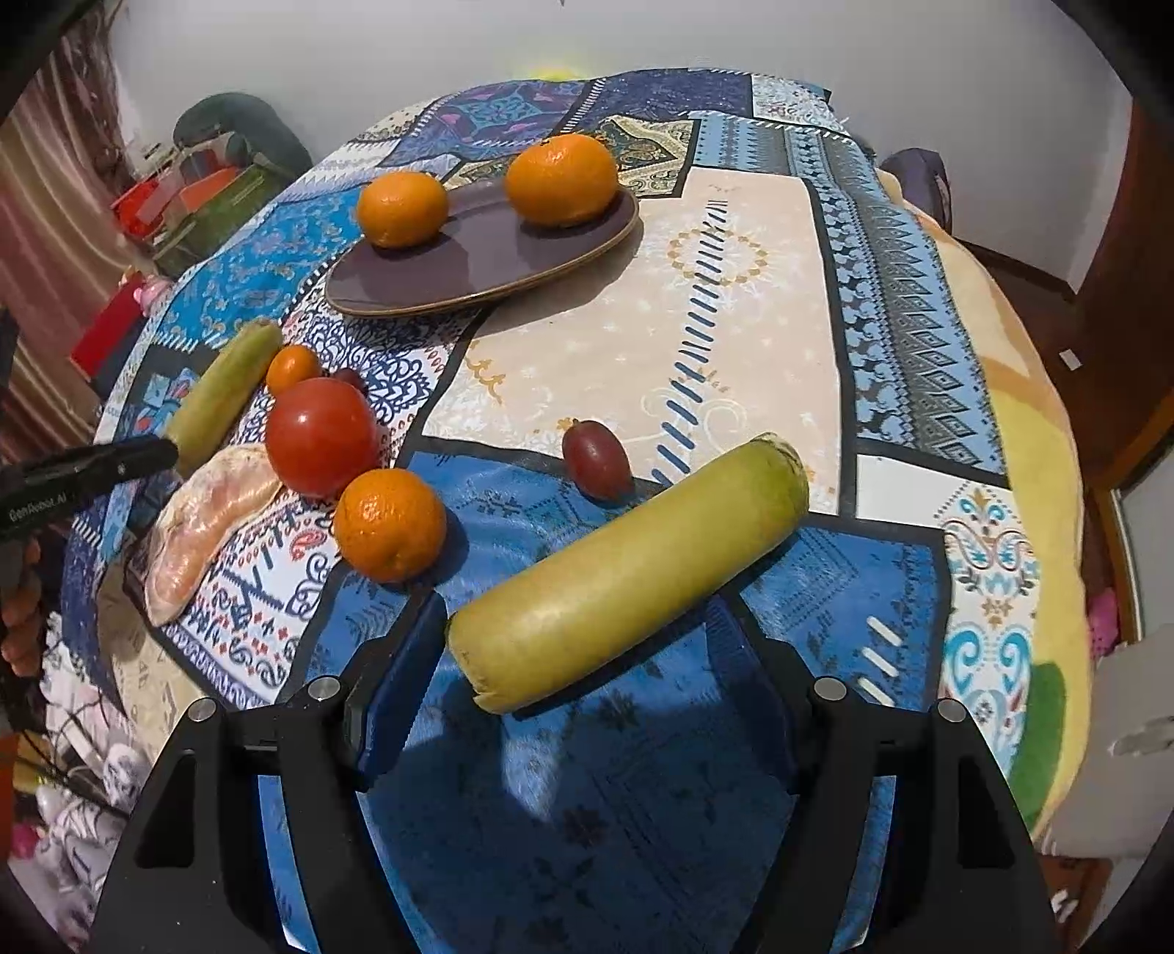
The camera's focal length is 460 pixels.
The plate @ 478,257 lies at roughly 241 mm from the camera.
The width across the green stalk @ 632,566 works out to 31 mm.
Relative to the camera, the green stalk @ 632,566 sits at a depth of 111 mm.
